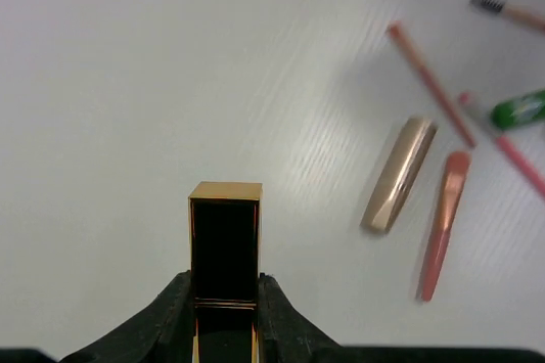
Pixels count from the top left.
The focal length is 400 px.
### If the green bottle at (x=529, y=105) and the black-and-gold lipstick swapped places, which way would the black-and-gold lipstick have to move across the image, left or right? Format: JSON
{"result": "right"}

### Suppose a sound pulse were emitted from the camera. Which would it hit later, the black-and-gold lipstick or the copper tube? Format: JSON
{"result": "the copper tube"}

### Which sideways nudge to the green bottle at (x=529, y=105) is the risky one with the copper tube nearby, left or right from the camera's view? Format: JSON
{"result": "left"}

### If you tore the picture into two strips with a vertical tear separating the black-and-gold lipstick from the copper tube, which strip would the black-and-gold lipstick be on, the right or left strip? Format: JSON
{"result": "left"}

